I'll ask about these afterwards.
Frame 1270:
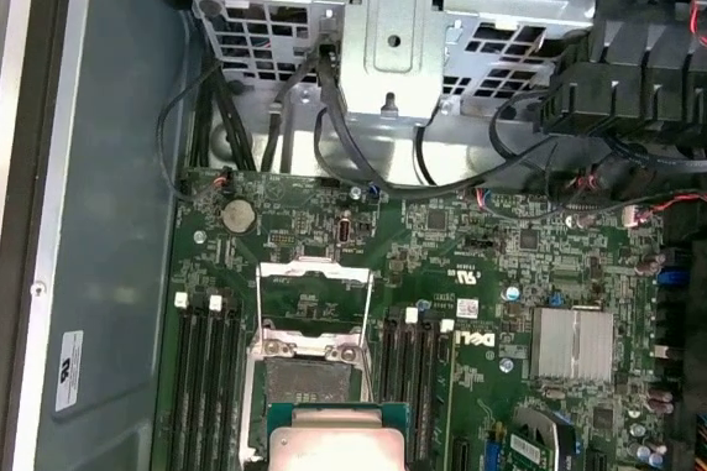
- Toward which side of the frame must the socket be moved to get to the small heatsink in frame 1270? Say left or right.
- Right
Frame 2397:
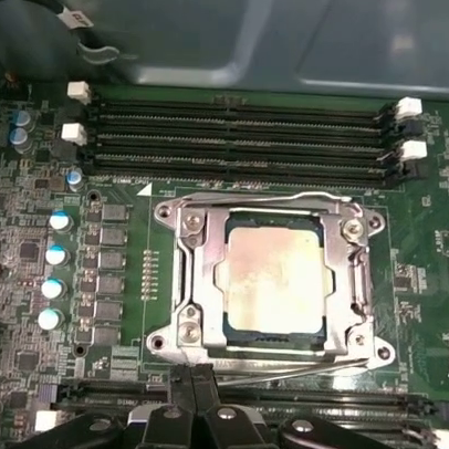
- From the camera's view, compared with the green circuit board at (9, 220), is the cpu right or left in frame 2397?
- Right
